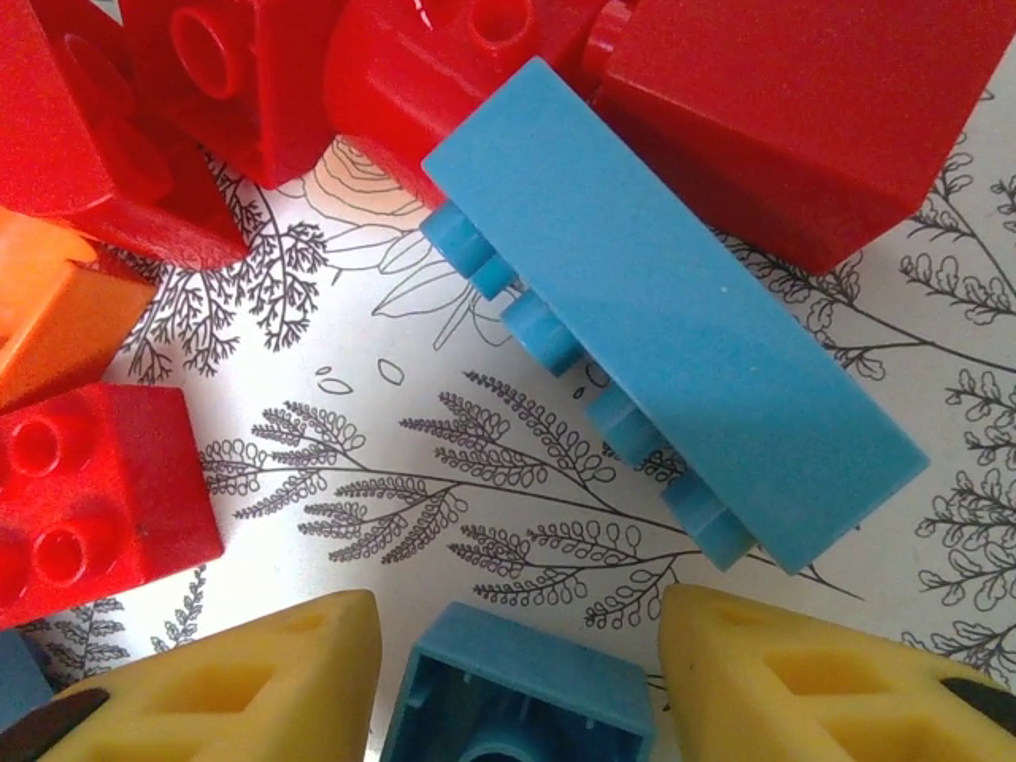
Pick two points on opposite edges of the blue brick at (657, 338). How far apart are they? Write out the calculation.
True size ≈ 6.2 cm
Endpoints: (458, 130), (844, 534)
Size in the image = √((844 − 458)² + (534 − 130)²) = 559 px
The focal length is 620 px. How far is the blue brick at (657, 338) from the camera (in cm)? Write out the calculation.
Distance from the camera = focal length × true size ÷ size in the image = 620 × 6.2 ÷ 559 = 6.9 cm
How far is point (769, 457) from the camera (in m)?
0.066
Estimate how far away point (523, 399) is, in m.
0.102
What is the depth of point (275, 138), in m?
0.098
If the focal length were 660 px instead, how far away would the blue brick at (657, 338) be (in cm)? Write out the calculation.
Distance from the camera = focal length × true size ÷ size in the image = 660 × 6.2 ÷ 559 = 7.3 cm
